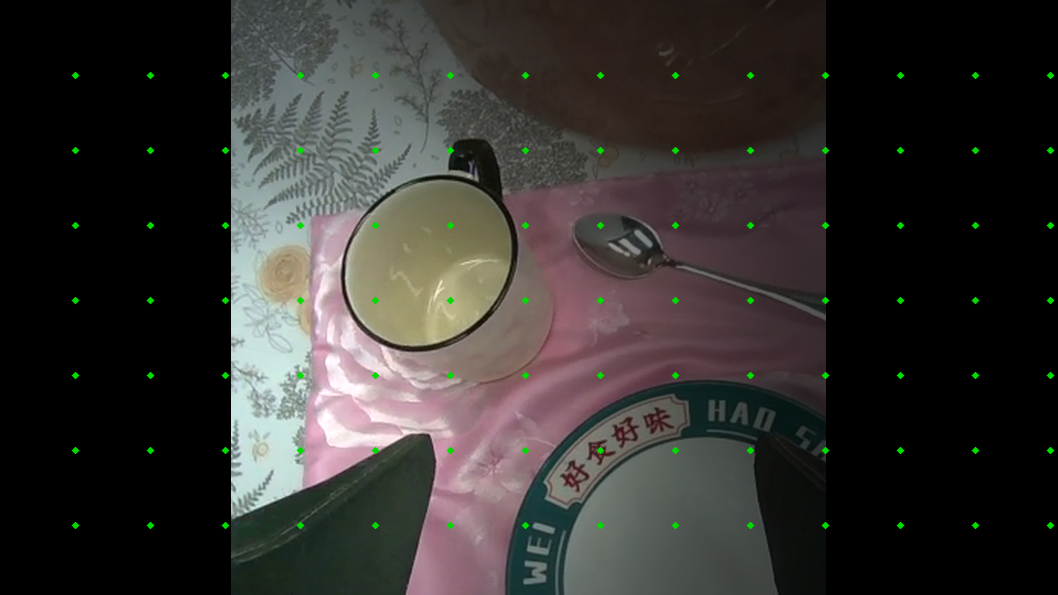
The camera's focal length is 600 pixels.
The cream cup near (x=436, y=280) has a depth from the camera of 13.3 inches.
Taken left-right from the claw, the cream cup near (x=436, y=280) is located 3.6 inches to the left.
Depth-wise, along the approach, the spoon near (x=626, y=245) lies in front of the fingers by 7.7 inches.
